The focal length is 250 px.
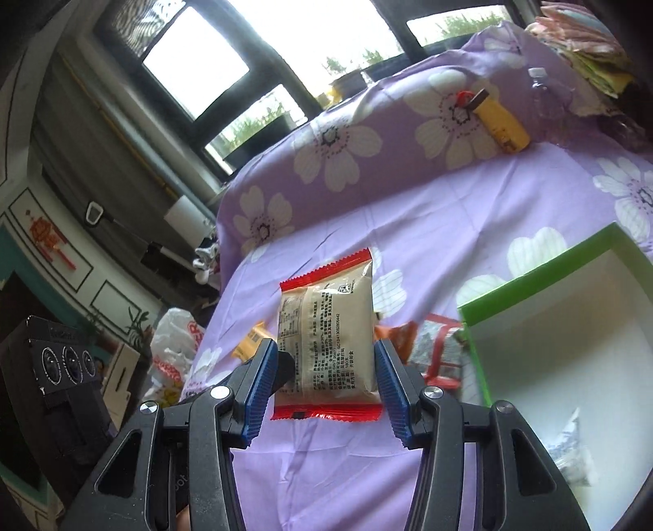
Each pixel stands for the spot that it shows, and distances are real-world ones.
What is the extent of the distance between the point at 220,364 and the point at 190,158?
1.225 m

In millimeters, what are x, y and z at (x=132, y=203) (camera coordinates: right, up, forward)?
(-1163, 458, 1146)

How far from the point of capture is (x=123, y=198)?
3.649 feet

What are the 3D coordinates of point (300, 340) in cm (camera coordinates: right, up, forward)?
(-1.3, -3.3, 13.2)

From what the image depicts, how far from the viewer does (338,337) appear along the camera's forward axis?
0.402 ft

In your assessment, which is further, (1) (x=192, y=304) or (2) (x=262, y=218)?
(1) (x=192, y=304)

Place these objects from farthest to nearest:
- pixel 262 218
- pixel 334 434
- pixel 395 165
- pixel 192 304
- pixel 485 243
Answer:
pixel 192 304 > pixel 262 218 > pixel 395 165 > pixel 485 243 > pixel 334 434

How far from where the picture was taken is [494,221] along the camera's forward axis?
0.912 feet

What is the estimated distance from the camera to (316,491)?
0.194 meters

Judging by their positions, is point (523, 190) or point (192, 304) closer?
point (523, 190)

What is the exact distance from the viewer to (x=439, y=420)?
0.199 ft

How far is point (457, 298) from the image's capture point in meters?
0.263

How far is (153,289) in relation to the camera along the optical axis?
2.026 meters

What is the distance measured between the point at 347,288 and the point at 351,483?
0.666 feet

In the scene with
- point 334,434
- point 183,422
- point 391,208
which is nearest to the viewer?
point 183,422

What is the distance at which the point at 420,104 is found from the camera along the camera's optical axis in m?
0.406

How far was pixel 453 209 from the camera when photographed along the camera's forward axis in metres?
0.354

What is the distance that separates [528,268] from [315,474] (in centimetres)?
33.1

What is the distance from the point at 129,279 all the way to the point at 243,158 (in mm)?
1708

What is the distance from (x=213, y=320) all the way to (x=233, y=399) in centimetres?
55.0

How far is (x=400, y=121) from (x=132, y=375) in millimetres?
2302

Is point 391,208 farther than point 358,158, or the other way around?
point 358,158

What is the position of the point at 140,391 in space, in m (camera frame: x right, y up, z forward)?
(-1.474, -0.898, 1.464)
